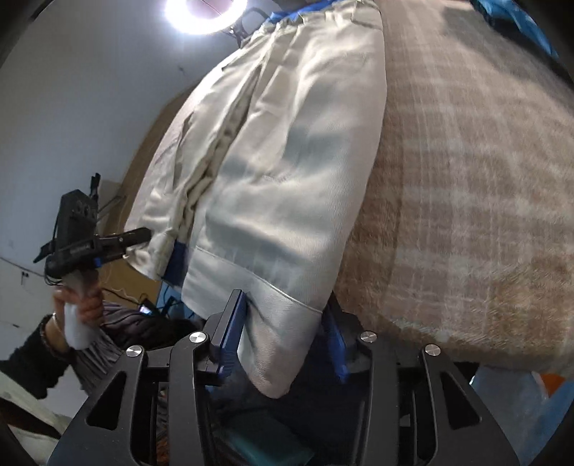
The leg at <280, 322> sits 4.1 inches from the camera.
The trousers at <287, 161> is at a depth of 5.5 inches.
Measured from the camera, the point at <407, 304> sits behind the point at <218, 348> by 1.2 inches.
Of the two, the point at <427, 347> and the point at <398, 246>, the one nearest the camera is the point at <427, 347>.
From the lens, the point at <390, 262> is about 4.6 inches away.
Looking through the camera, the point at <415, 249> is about 4.4 inches away.
